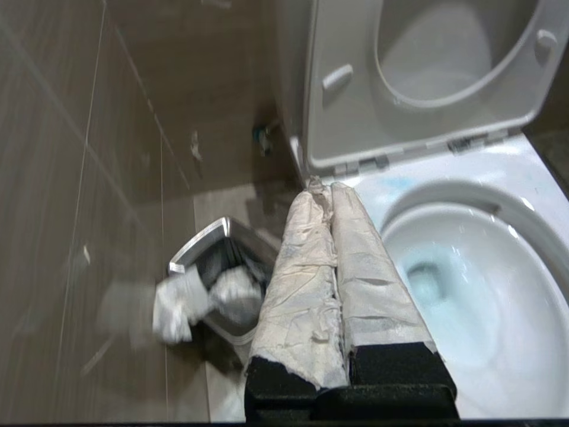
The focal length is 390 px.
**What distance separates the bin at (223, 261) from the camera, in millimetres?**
Estimated at 836 millimetres.

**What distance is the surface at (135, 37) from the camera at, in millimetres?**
803 millimetres.

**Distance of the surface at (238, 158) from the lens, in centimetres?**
Close to 109.8 centimetres.

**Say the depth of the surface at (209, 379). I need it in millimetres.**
Maybe 914 millimetres.

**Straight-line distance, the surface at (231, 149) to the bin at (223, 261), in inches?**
Straight line: 14.4 inches.

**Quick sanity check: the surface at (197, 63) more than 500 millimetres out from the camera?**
yes

